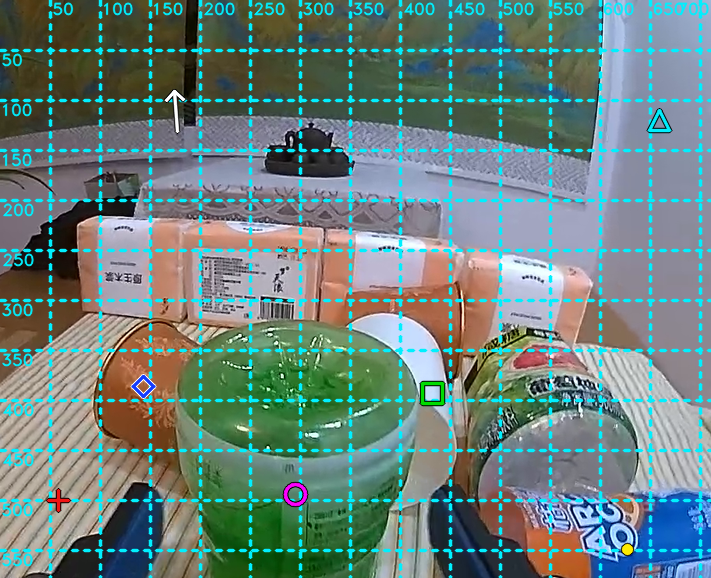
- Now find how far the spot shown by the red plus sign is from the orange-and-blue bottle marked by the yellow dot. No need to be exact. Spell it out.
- twenty-six centimetres
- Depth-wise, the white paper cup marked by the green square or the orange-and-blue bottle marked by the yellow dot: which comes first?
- the orange-and-blue bottle
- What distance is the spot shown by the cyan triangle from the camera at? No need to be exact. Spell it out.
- one hundred twenty-five centimetres
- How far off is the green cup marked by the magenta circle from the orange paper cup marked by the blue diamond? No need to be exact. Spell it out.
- fifteen centimetres
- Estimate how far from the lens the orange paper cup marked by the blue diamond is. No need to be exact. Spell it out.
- twenty-one centimetres
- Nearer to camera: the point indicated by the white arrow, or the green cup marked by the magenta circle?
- the green cup marked by the magenta circle
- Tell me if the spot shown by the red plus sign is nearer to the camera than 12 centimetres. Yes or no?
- no
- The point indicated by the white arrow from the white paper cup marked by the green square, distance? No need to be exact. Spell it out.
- one hundred seventy-six centimetres
